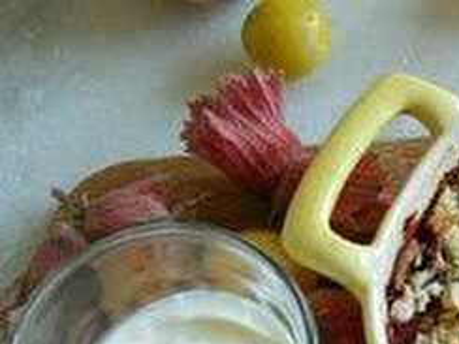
**Estimate, in the real 3D scene, the distance from the dish handle at (343,162) to the small yellow fruit at (281,256).
Options: 1.9 in | 2.7 in**
1.9 in

**What's the depth to the small yellow fruit at (281,256)?
Options: 23.6 in | 45.2 in | 12.3 in | 86.6 in**
23.6 in

**Along the viewing direction, how far away is the dish handle at (343,162)?
Options: 22.1 in | 15.7 in | 31.1 in**
22.1 in

